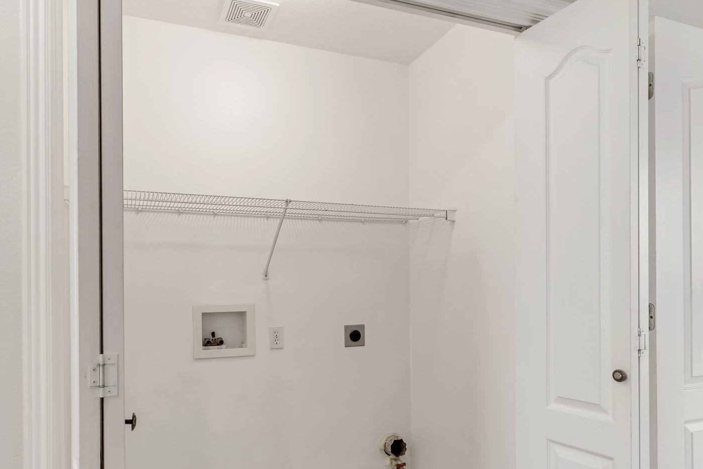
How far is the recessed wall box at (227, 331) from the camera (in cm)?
248.2
